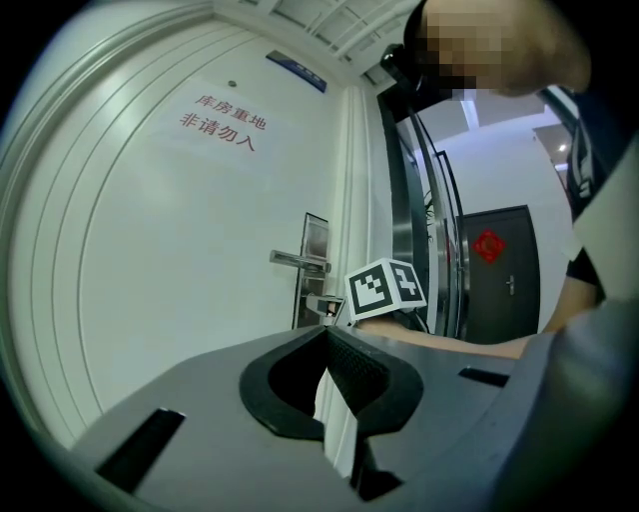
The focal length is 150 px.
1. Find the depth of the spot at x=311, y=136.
In this image, the depth of the spot at x=311, y=136 is roughly 38.7 cm.
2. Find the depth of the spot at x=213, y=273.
In this image, the depth of the spot at x=213, y=273 is roughly 22.9 cm.
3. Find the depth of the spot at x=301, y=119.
In this image, the depth of the spot at x=301, y=119 is roughly 37.0 cm.
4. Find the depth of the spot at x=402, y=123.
In this image, the depth of the spot at x=402, y=123 is roughly 81.5 cm.
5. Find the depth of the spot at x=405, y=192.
In this image, the depth of the spot at x=405, y=192 is roughly 56.3 cm.
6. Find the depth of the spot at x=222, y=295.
In this image, the depth of the spot at x=222, y=295 is roughly 23.4 cm.
